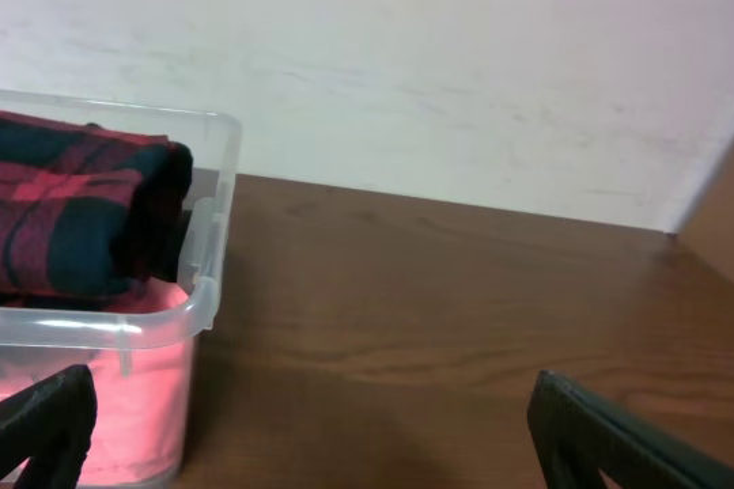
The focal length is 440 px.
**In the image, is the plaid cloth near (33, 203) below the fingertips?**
No

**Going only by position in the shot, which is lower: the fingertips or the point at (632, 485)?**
The point at (632, 485)

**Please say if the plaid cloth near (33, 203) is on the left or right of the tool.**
Left

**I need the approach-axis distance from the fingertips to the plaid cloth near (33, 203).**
~0.092 m

